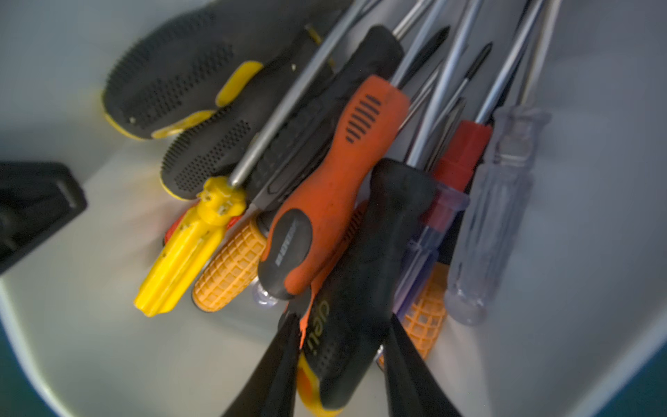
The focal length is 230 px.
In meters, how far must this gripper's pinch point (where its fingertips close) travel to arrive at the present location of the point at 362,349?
0.017

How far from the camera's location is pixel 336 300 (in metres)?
0.083

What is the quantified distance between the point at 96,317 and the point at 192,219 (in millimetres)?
61

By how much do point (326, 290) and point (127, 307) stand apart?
9.9 centimetres

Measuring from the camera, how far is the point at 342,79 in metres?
0.085

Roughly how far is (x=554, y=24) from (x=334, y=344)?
128 millimetres

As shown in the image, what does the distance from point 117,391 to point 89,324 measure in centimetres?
2.8

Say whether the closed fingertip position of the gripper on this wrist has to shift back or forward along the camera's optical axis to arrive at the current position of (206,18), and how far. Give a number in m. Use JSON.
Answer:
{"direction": "back", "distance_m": 0.020}

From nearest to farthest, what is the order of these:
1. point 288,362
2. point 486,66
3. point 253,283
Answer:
point 288,362 → point 486,66 → point 253,283

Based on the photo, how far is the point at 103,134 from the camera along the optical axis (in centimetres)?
8.9

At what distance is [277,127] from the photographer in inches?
3.50

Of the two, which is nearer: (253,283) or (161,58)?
(161,58)

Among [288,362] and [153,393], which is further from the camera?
[153,393]

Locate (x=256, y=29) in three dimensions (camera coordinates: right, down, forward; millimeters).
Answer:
(-25, -54, 78)

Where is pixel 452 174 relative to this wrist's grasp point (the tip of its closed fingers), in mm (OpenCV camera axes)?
(45, -62, 3)

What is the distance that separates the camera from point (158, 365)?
11.0cm

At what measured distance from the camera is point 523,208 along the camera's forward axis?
8.9cm

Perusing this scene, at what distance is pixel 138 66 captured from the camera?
7.4 centimetres

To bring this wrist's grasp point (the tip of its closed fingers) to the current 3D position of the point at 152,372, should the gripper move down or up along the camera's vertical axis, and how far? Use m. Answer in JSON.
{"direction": "down", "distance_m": 0.022}

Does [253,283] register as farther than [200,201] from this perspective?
Yes

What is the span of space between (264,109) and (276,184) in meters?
0.027

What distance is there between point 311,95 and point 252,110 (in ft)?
0.077

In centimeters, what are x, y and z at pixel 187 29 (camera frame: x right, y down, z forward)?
(-4.6, -5.2, 7.5)

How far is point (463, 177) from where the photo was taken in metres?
0.097

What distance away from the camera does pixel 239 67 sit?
3.21 inches

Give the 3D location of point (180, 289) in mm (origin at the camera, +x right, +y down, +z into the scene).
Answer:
(-68, 36, 105)

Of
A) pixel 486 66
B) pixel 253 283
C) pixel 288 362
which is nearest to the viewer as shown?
pixel 288 362
